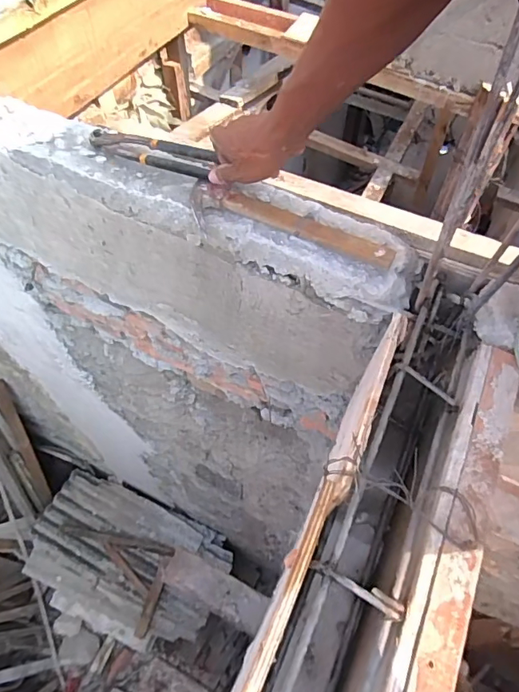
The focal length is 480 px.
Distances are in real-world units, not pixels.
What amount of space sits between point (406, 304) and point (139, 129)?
1.322m

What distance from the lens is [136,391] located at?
4.677 feet

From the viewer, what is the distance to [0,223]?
88.8 centimetres

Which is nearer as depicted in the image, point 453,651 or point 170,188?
point 453,651

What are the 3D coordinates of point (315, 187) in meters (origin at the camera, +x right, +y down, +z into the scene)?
(0.167, -0.472, 1.361)

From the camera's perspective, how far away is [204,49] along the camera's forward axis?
1.950 meters

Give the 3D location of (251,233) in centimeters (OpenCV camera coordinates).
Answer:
(-1.0, -14.6, 60.0)

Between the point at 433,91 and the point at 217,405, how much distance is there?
1109 mm

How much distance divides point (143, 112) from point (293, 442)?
127.3 centimetres

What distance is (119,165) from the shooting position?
26.21 inches

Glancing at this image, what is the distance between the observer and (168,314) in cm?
84.4

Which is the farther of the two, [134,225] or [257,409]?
[257,409]

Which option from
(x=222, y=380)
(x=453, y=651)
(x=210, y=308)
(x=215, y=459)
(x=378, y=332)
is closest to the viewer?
(x=453, y=651)

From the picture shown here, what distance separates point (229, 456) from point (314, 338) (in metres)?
0.936

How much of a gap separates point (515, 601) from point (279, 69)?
6.364 feet

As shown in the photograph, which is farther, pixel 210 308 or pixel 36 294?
pixel 36 294

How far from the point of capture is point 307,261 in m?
0.588

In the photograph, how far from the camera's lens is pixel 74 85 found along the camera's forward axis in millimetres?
1214

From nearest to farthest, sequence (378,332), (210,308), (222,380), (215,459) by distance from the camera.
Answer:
(378,332)
(210,308)
(222,380)
(215,459)

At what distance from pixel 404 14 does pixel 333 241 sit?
0.274m

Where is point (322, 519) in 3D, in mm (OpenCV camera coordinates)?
(57, 152, 452)

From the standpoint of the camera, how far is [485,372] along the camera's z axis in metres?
0.519

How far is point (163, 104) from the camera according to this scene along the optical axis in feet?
5.804
